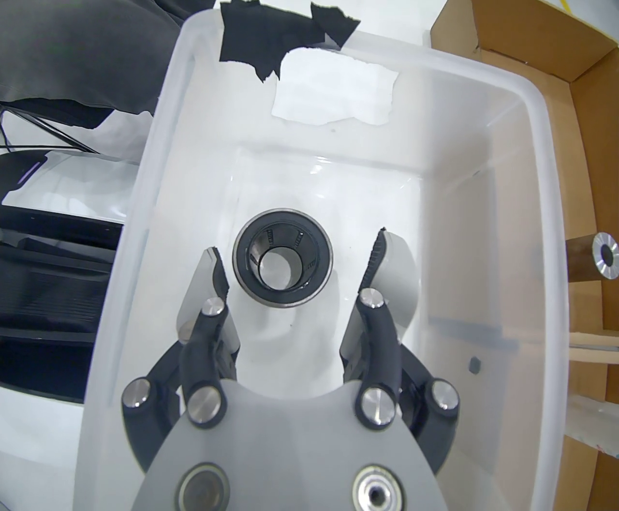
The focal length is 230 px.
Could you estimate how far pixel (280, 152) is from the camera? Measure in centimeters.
20.3

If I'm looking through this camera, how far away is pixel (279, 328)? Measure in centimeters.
18.0

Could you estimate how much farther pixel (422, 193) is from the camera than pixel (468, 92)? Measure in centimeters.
8.1

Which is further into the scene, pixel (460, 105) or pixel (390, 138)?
pixel (390, 138)

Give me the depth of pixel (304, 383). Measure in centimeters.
17.5

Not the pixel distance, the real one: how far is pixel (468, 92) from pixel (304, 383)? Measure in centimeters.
22.3

